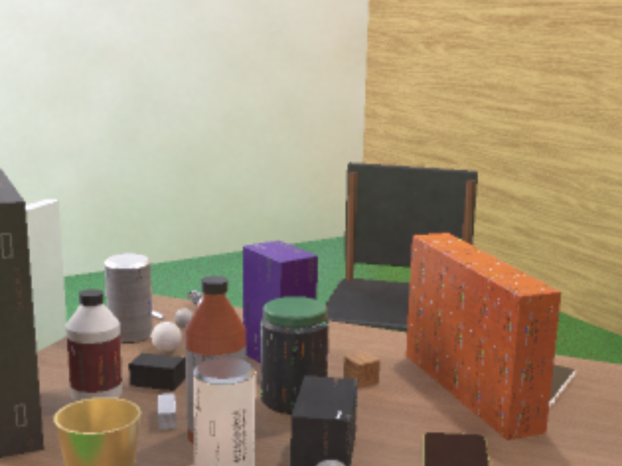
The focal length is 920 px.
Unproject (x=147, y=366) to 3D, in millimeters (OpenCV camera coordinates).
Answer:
(-215, 177, 1226)

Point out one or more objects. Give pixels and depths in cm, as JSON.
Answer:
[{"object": "box", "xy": [322, 423], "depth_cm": 98.5}, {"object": "bottle", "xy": [93, 350], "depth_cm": 116.9}]

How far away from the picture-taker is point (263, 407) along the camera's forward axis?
1.18 meters

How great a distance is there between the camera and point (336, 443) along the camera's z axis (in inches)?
38.94

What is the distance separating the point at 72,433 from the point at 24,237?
0.22 meters

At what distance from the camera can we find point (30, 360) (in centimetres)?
103.4

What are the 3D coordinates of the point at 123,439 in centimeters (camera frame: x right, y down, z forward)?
(-18.9, 20.9, 93.5)

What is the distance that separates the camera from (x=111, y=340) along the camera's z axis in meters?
1.18

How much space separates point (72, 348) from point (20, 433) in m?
0.15

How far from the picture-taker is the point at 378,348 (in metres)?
1.39

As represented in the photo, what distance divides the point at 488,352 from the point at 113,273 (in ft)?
1.85

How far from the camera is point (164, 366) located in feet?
4.02

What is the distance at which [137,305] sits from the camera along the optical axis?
1375 mm

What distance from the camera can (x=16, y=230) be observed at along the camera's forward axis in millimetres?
995
